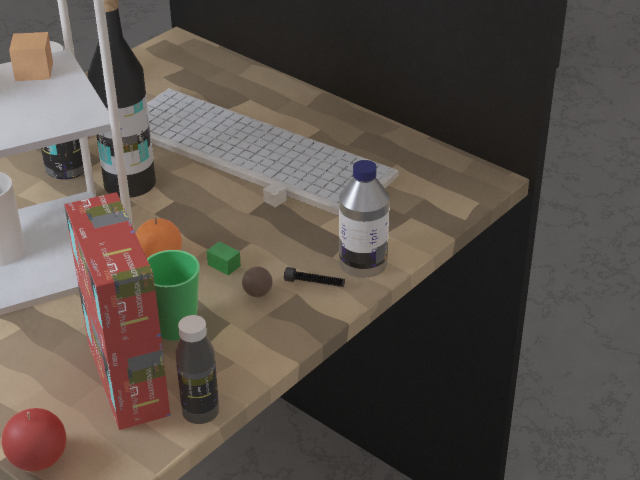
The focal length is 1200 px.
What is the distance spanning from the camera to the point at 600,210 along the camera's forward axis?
9.922 ft

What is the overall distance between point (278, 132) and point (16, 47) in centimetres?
46.5

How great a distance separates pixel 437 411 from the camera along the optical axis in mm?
2175

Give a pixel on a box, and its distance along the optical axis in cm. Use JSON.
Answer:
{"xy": [119, 309], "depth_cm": 126.7}

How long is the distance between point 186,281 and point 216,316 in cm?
10.9

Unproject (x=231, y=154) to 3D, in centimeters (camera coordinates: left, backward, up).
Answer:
(13.2, -178.5, 12.7)

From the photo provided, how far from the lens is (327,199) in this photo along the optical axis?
5.571 feet

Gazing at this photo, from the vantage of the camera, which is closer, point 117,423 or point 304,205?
point 117,423

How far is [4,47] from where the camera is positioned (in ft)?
12.222

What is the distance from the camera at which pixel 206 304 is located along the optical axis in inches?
60.71

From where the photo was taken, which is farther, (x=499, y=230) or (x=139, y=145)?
(x=499, y=230)

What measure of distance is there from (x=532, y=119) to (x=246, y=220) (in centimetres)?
42.9

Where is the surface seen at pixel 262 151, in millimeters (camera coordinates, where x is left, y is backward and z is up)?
(86, -1791, 132)

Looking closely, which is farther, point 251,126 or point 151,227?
point 251,126

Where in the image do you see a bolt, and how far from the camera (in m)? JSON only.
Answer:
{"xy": [312, 277], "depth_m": 1.563}

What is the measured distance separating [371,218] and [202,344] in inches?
12.52

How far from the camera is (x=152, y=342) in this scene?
4.300ft

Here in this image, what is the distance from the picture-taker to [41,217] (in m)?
1.676

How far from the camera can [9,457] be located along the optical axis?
1.295 meters
